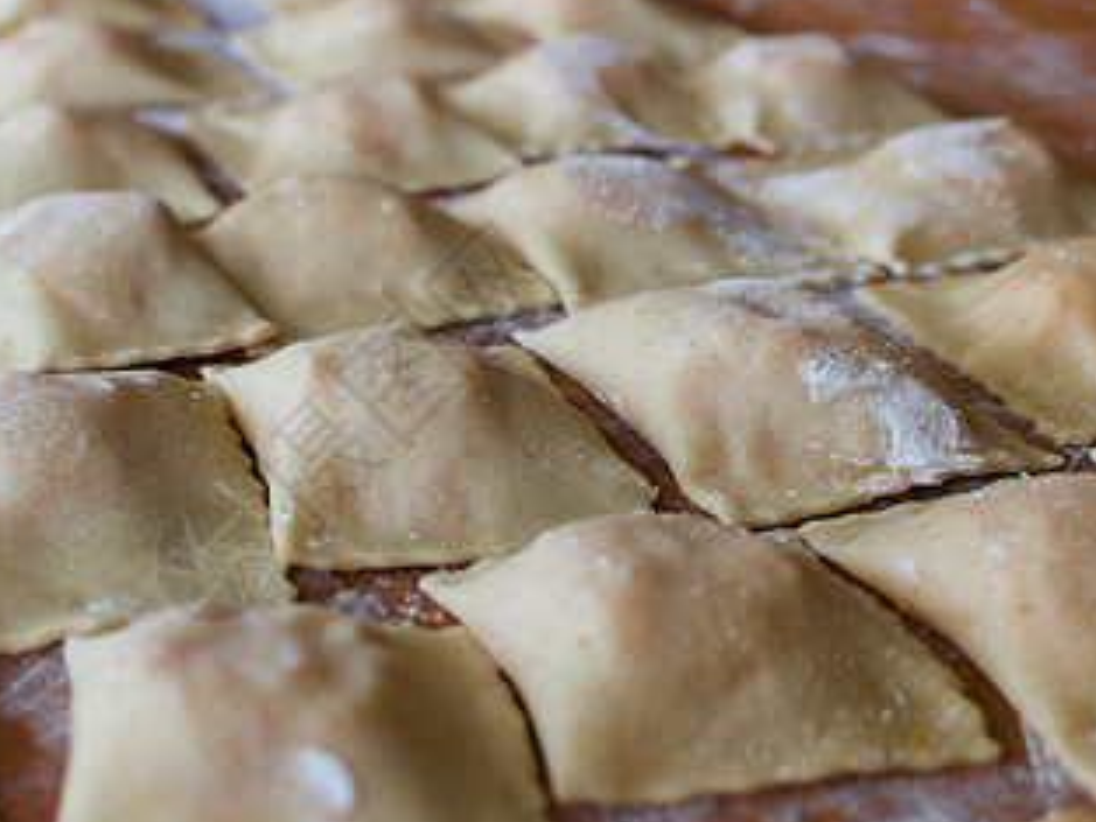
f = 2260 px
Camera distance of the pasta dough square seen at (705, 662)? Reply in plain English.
That's 0.243 metres.
